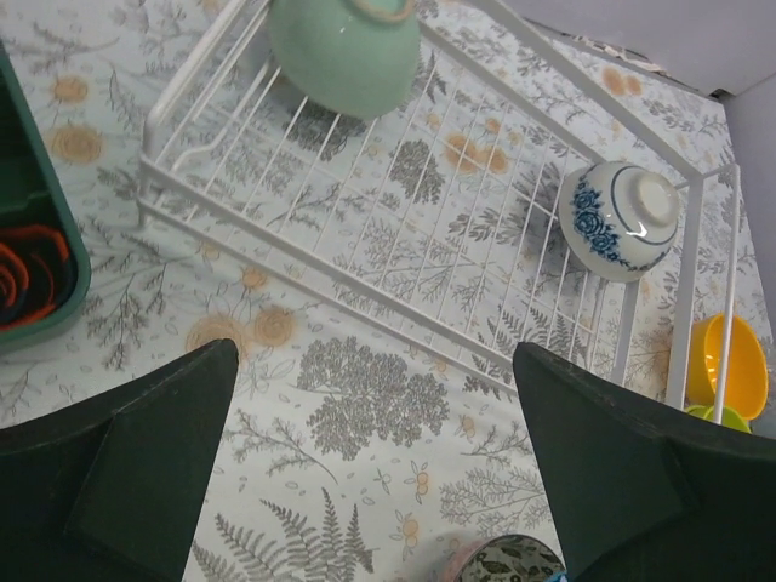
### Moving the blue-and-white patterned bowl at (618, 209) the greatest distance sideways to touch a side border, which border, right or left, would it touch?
left

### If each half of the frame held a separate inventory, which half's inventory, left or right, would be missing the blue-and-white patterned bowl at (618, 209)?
left

